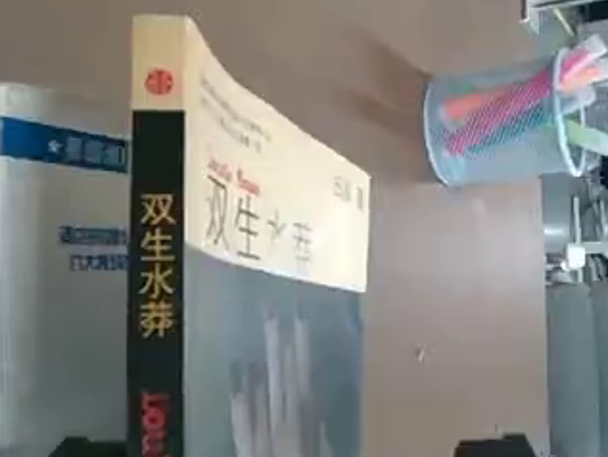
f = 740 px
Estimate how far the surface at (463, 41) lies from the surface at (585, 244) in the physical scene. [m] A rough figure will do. 4.74 m
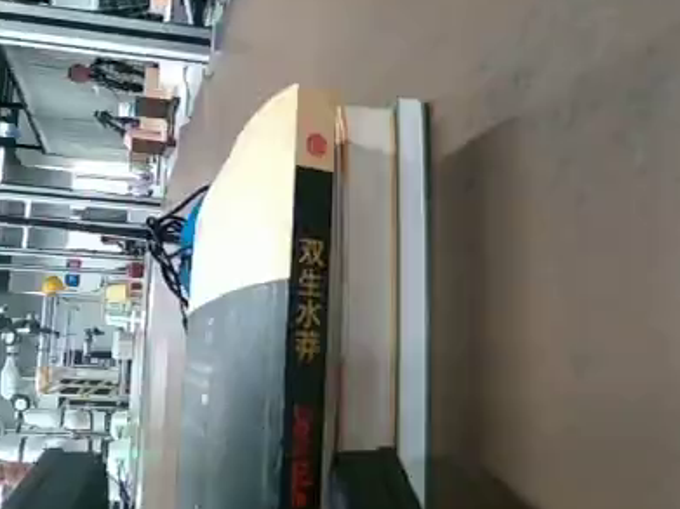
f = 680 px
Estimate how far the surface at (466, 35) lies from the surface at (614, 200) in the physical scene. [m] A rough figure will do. 0.08 m
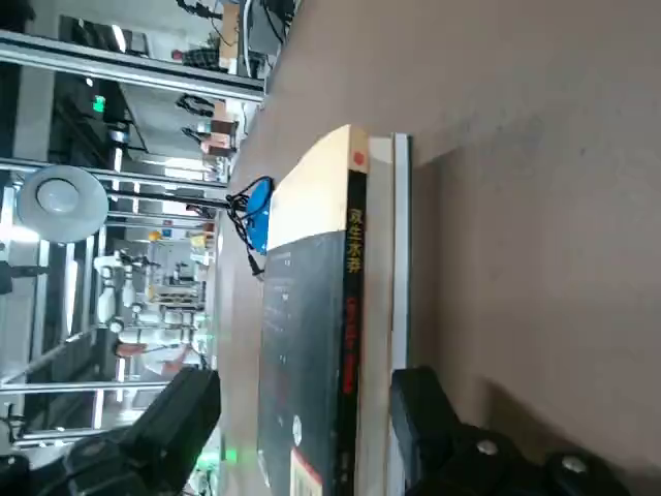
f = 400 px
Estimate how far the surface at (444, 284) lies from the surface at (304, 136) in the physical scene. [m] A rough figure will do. 0.35 m
